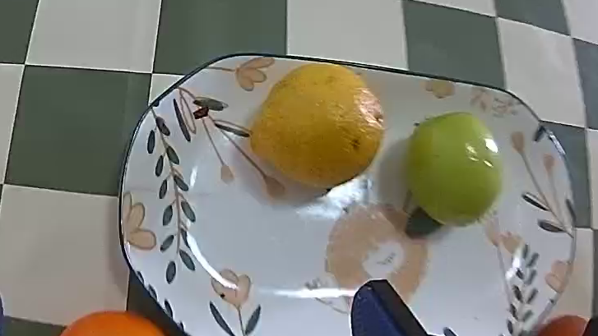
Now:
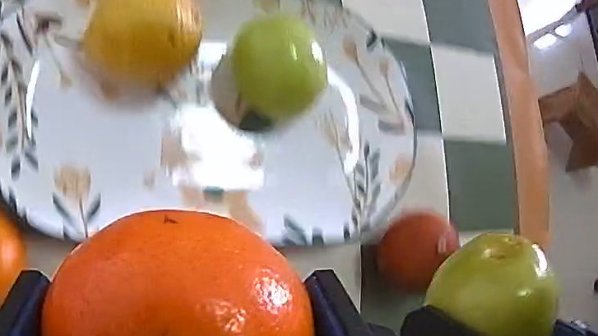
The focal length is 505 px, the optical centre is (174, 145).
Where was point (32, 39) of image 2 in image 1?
[190, 126]
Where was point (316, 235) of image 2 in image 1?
out of view
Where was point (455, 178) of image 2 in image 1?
out of view
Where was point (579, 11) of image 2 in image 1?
out of view
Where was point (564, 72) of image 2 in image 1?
out of view
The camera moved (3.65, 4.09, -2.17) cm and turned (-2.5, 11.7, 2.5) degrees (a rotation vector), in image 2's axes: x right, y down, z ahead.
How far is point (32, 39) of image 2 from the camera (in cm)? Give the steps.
Same point in image 1: (190, 126)
Lens distortion: too large to triangulate
Depth by eye: about 28.4 cm
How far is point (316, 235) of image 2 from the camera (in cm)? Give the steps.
Same point in image 1: out of view, so can't triangulate
Depth by eye: about 27.6 cm
